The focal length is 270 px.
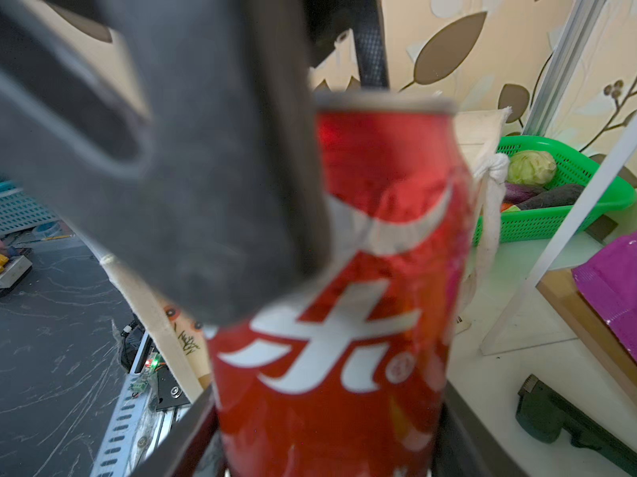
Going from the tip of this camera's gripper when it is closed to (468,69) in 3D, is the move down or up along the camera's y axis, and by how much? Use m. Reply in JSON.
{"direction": "up", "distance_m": 0.375}

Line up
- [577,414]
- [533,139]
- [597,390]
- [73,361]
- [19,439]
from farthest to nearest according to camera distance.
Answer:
[533,139] → [73,361] → [19,439] → [597,390] → [577,414]

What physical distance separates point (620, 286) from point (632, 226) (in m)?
0.440

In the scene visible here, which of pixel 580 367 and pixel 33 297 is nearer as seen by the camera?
pixel 580 367

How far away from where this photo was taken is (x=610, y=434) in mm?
286

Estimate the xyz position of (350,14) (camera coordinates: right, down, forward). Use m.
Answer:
(0.012, -0.075, 0.093)

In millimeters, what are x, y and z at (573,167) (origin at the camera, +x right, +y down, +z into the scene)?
(532, -140, 538)

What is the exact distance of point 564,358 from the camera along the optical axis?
35.9 cm

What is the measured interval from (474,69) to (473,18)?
8.7 centimetres

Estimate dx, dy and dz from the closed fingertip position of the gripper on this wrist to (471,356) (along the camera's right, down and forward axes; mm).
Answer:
(212, 107, 276)

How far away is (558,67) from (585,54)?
0.041 m

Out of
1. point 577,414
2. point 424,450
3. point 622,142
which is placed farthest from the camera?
point 577,414

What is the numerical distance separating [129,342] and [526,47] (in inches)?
34.77

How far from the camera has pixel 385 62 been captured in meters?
0.091

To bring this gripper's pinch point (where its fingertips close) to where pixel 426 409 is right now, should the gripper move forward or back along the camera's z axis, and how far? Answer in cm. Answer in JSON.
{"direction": "back", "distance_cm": 3.3}

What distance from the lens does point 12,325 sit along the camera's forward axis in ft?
1.552

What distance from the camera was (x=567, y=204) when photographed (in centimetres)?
47.1

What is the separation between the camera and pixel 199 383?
34.1 centimetres

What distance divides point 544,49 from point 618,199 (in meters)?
0.319

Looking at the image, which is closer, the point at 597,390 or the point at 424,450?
the point at 424,450

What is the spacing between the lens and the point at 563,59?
526mm

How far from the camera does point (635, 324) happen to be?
18.8 centimetres

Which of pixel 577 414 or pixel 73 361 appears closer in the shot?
pixel 577 414

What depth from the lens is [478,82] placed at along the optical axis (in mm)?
552

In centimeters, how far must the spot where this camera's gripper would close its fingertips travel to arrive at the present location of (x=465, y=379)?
34.5

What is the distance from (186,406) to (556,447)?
44.5cm

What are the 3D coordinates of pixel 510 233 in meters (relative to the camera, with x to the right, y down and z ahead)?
(0.351, -0.010, 0.477)
